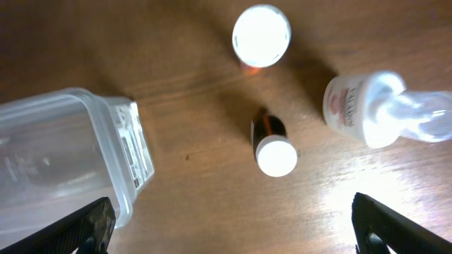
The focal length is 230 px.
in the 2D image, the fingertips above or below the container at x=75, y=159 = below
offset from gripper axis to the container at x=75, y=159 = left by 20.4 centimeters, then down by 10.0 centimeters
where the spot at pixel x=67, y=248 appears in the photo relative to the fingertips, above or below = below
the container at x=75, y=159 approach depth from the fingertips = 19.1 centimeters
